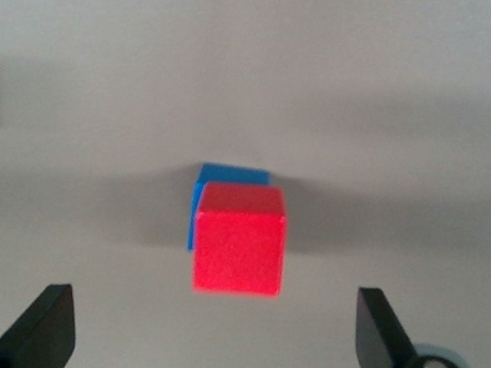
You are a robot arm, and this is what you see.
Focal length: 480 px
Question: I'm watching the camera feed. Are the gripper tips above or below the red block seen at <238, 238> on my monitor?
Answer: The gripper tips appear below the red block seen at <238, 238> in the image.

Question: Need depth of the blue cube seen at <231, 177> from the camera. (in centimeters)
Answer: The blue cube seen at <231, 177> appears at a camera distance of 34.8 cm.

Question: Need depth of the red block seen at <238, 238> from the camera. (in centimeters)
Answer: The red block seen at <238, 238> appears at a camera distance of 27.0 cm.

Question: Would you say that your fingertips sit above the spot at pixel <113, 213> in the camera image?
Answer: No.

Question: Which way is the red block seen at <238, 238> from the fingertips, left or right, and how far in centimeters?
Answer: The arm's lateral step to align the jaws with the red block seen at <238, 238> is 0.4 cm to the right.

